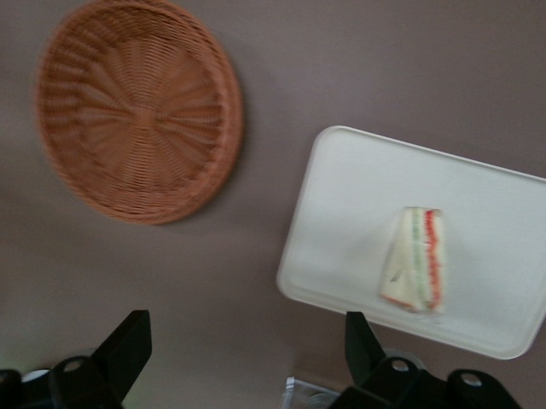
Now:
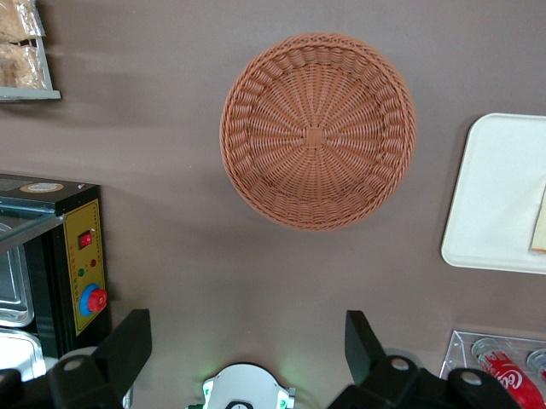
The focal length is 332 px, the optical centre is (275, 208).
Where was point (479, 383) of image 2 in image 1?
on the gripper
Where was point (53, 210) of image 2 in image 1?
out of view
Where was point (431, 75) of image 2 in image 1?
[280, 72]
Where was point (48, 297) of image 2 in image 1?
out of view
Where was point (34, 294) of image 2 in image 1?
out of view
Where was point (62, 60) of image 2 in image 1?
out of view
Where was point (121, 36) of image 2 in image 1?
out of view
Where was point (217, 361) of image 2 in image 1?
[23, 364]
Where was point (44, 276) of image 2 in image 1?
out of view
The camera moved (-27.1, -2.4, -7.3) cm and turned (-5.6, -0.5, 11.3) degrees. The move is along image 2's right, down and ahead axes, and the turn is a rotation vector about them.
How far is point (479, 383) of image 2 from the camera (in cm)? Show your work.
Same point in image 1: it moves with the camera, so can't triangulate
Estimated depth ≈ 9.2 cm
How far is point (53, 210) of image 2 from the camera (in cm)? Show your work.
Same point in image 1: out of view, so can't triangulate
Estimated depth ≈ 49.7 cm
